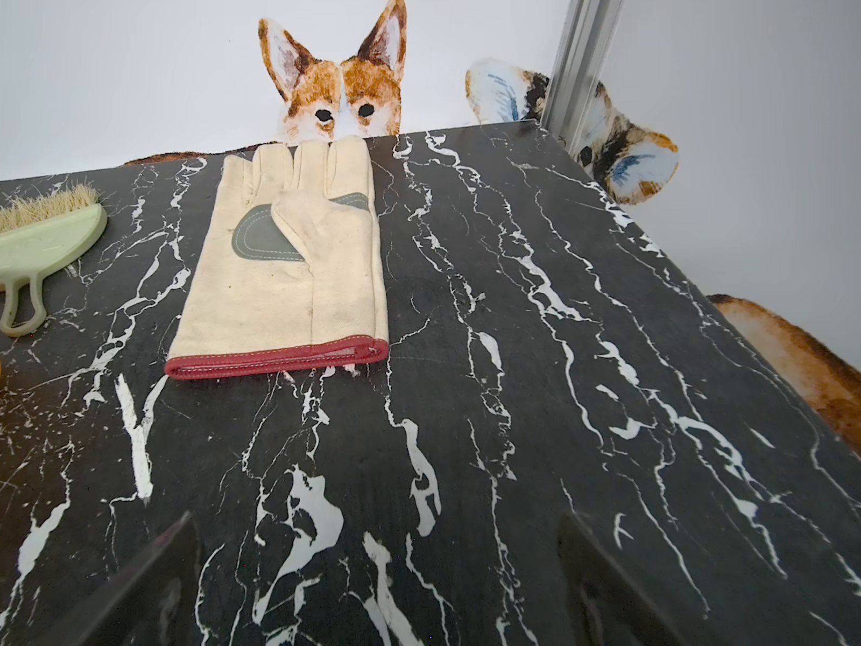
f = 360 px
For the small green brush, what's the left/right correction for the gripper (inches)?
=> left 11.2 inches
What tool-frame translation puts the tip on the cream work glove (inches)?
=> left 2.6 inches; up 0.3 inches; forward 7.2 inches
how far ahead along the gripper direction is the small green brush
Report lengths in inches.
=> about 8.3 inches
